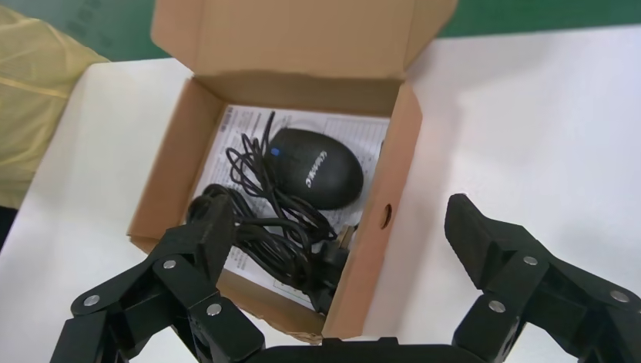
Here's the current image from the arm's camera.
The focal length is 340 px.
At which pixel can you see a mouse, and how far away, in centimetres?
column 315, row 166, 25.7 centimeters
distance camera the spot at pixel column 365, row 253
21.9 centimeters
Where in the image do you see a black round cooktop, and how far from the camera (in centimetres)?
No black round cooktop visible
